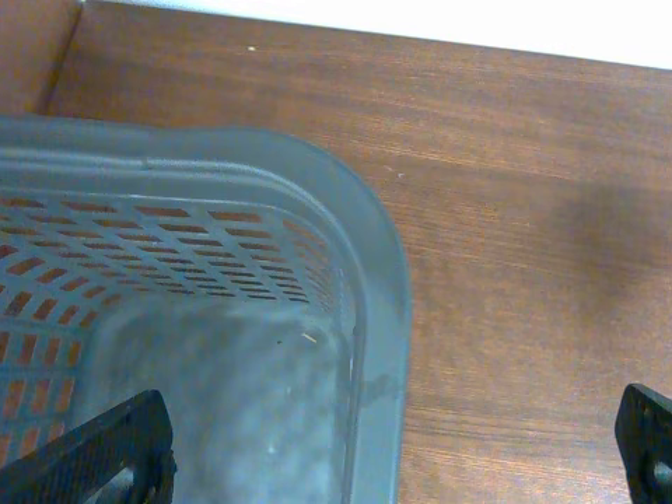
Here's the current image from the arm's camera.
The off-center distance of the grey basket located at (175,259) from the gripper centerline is 0.149 metres left.
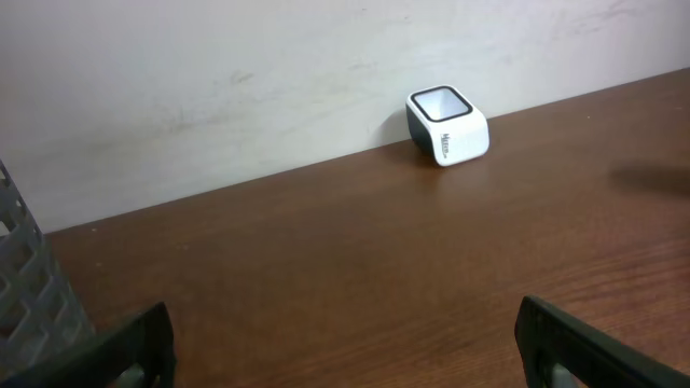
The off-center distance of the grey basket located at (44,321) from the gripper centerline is 0.198 metres left.
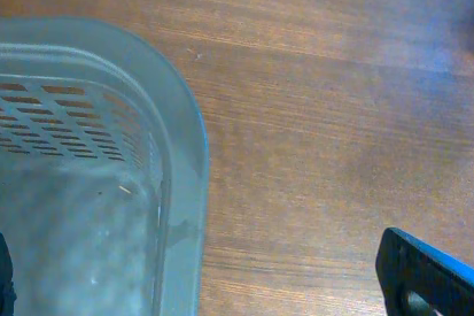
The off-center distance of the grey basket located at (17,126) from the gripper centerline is 0.149 metres left.
